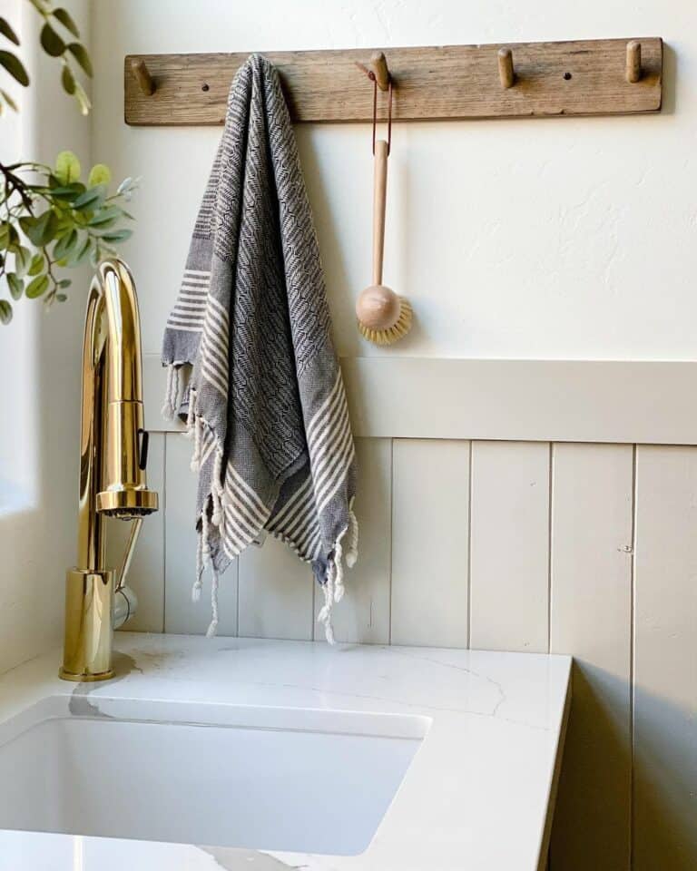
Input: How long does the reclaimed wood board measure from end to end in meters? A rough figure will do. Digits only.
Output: 0.6
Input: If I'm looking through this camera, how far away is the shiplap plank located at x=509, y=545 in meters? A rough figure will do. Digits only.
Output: 1.9
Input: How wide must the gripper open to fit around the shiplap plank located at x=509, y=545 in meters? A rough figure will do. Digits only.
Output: 0.1
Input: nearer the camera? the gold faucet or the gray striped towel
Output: gold faucet
